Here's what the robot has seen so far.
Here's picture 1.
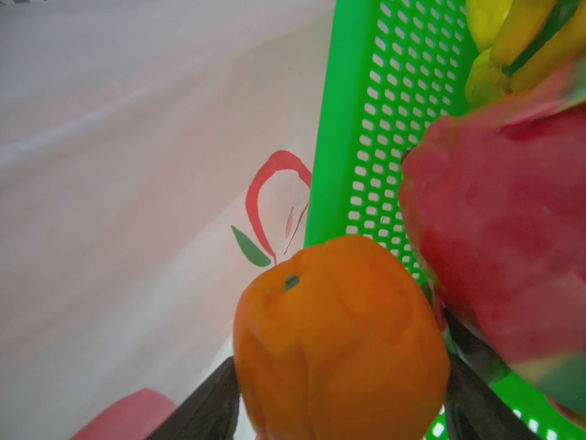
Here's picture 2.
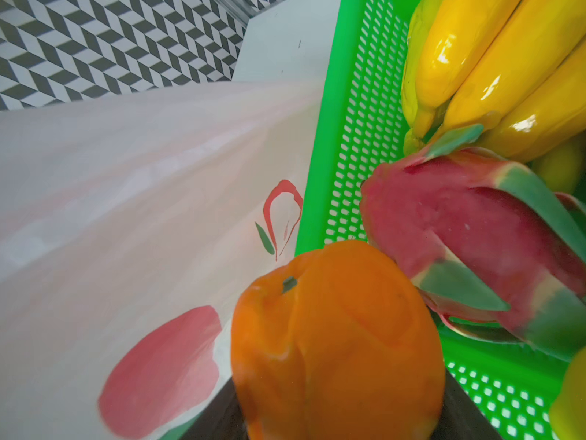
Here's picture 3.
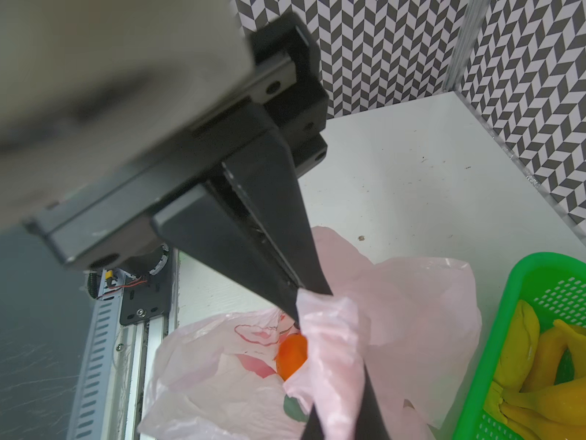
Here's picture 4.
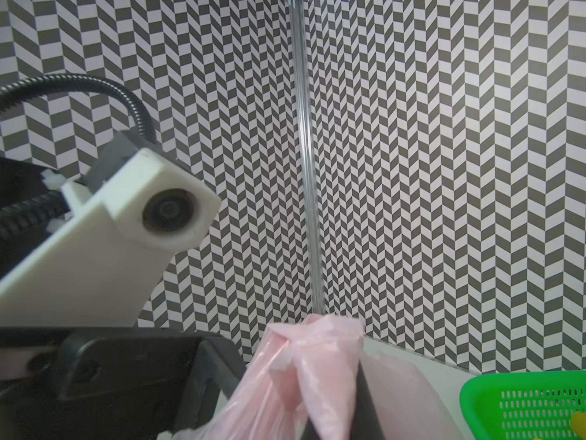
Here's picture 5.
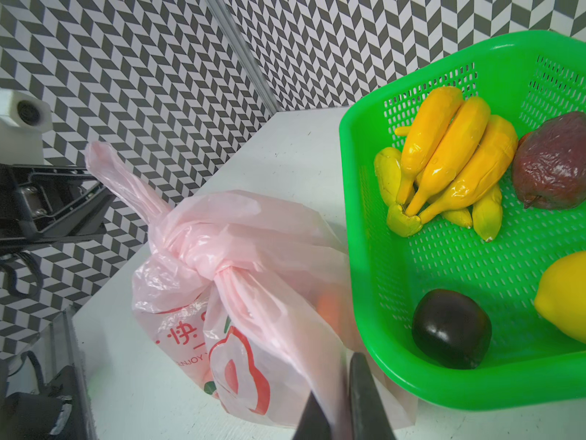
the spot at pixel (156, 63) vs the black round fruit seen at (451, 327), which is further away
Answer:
The spot at pixel (156, 63)
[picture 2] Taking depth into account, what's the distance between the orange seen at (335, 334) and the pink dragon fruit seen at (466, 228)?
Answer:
Approximately 8.4 cm
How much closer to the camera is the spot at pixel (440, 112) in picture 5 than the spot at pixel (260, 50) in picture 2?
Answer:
31.7 cm
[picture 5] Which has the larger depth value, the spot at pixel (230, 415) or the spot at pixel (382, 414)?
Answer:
The spot at pixel (230, 415)
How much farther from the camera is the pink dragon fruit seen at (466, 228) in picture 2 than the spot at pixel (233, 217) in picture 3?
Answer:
2.4 cm
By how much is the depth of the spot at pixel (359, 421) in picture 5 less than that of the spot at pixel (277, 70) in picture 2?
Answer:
41.3 cm
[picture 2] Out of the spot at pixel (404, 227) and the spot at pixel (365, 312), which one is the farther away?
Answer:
The spot at pixel (404, 227)
